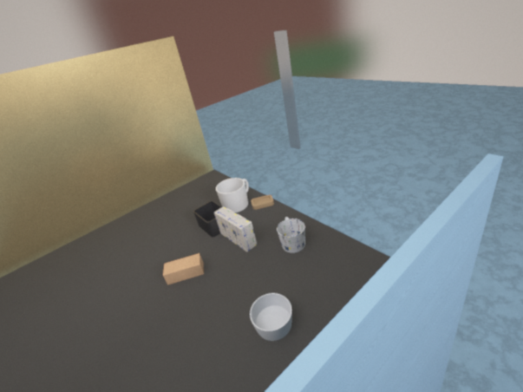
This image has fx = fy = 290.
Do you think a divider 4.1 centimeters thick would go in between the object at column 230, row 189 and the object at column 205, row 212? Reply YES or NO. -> NO
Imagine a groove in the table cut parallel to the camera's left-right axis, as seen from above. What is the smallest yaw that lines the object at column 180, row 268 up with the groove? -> 13 deg
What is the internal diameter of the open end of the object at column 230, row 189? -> 9.2 centimeters
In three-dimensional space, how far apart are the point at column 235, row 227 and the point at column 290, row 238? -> 15.5 centimeters
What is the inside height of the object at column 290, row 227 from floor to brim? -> 5.5 centimeters
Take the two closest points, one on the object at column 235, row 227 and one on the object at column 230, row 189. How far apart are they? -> 7.2 centimeters
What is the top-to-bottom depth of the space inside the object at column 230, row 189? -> 7.5 centimeters
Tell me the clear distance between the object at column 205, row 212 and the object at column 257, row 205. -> 9.9 centimeters
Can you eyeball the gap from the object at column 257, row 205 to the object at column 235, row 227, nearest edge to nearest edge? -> 10.9 centimeters
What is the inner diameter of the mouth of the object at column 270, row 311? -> 8.3 centimeters
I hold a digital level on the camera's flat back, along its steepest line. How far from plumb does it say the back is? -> 33 deg
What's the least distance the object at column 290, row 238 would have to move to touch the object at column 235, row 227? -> 6.9 centimeters
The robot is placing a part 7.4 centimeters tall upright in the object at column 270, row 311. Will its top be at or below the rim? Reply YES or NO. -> NO
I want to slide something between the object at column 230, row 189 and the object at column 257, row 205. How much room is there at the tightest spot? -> 1.4 centimeters
